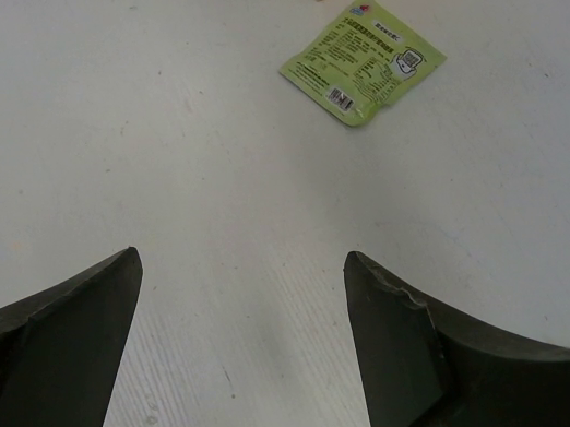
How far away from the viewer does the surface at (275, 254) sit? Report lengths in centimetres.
30.5 centimetres.

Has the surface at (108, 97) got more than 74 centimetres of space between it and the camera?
No.

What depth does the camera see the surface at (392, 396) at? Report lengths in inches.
4.0 inches.

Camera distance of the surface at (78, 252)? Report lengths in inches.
11.6 inches.

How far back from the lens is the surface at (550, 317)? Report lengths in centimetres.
30.6 centimetres.

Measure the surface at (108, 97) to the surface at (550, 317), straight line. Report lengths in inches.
14.3 inches.

